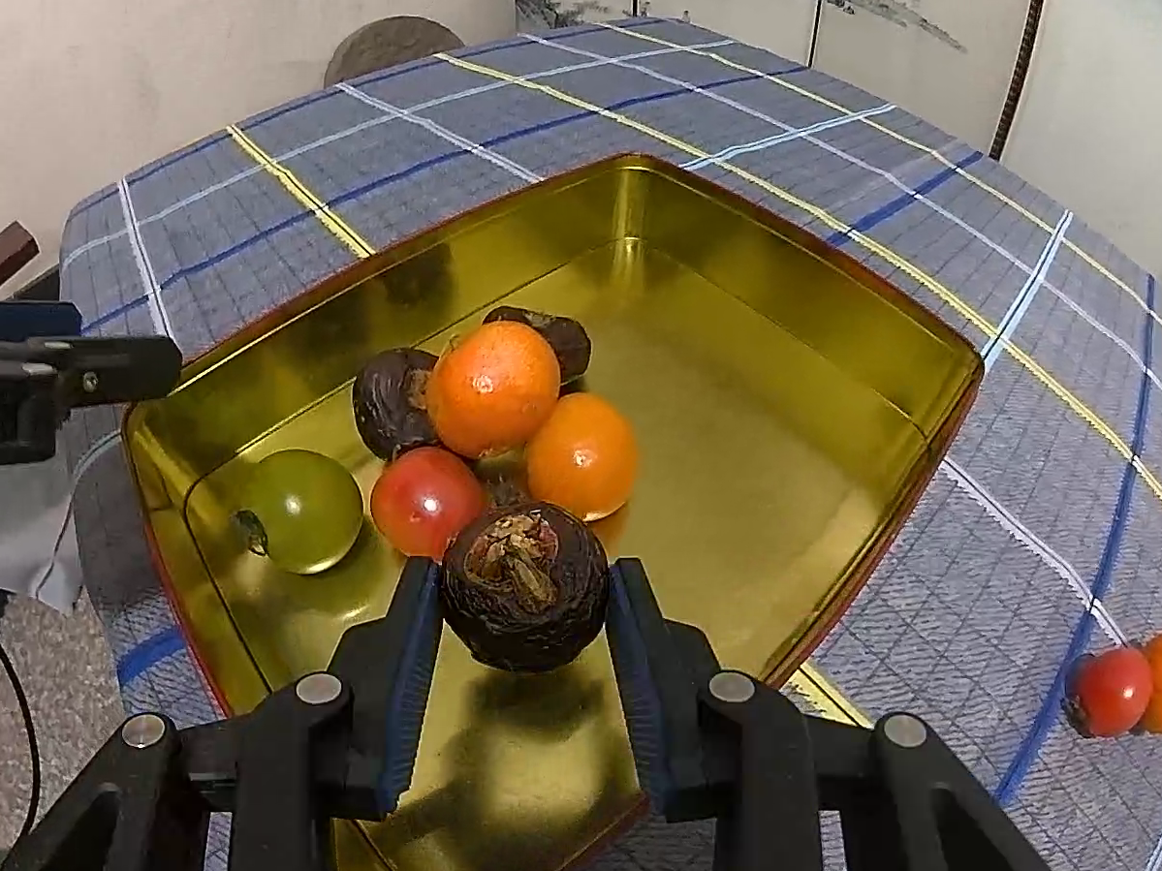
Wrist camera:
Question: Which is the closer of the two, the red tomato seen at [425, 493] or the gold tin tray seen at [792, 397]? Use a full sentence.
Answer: When the red tomato seen at [425, 493] and the gold tin tray seen at [792, 397] are compared by distance to the camera, the closer is the red tomato.

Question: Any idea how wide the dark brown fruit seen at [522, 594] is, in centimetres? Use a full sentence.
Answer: The dark brown fruit seen at [522, 594] has a width of 3.1 centimetres.

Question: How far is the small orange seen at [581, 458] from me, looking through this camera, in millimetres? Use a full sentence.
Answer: The small orange seen at [581, 458] sits 164 millimetres from the camera.

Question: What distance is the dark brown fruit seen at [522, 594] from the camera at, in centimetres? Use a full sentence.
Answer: The z-distance from the camera to the dark brown fruit seen at [522, 594] is 10.4 centimetres.

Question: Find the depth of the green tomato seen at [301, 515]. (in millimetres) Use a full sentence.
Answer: Relative to the camera, the green tomato seen at [301, 515] sits at a depth of 156 millimetres.

